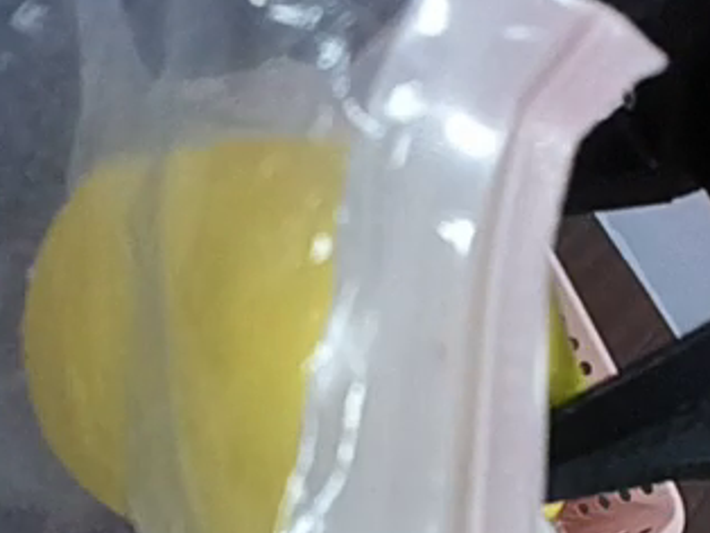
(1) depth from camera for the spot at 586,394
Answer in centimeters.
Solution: 9.0
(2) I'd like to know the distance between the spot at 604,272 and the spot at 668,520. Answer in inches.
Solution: 9.6
